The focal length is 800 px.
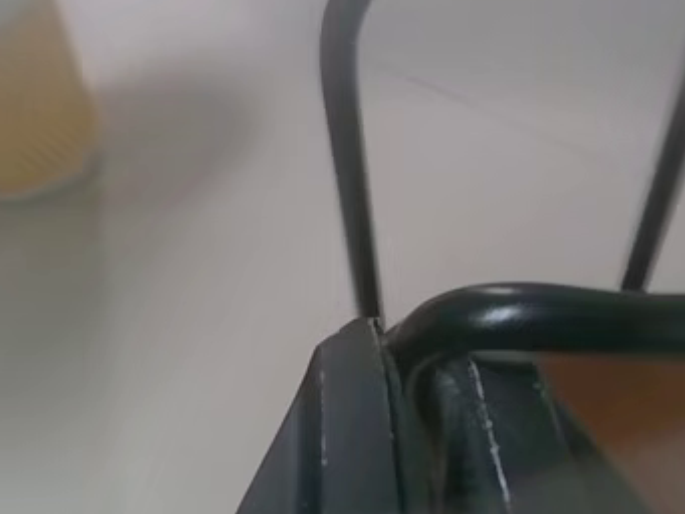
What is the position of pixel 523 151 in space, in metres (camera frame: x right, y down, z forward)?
(0.062, -0.036, 0.275)

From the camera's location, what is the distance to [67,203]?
0.951 ft

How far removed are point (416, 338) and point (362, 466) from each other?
1.7cm

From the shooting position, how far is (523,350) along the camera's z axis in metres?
0.077

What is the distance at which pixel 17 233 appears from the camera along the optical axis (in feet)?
0.930

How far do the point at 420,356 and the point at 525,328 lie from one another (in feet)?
0.036

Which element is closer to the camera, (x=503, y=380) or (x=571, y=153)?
(x=503, y=380)

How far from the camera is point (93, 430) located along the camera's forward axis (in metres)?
0.229

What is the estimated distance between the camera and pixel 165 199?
285 mm

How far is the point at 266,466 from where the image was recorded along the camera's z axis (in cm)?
7.3

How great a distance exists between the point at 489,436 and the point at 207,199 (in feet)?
0.735

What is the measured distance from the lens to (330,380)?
79 mm

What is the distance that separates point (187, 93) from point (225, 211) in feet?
0.223

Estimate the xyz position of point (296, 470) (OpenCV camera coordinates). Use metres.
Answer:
(-0.004, 0.019, 0.071)

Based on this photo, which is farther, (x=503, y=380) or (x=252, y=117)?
(x=252, y=117)

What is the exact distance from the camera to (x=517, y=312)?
3.00 inches

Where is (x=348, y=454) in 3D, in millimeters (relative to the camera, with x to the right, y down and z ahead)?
(1, 17, 69)

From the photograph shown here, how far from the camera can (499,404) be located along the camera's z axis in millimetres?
72
